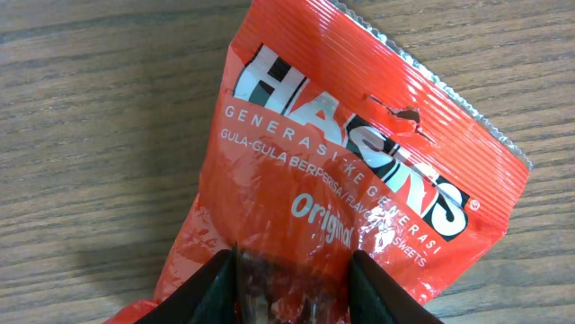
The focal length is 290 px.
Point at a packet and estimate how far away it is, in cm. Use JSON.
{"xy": [358, 162], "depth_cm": 9.2}
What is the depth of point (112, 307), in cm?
11.7
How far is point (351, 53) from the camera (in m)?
0.098
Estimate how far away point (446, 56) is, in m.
0.112
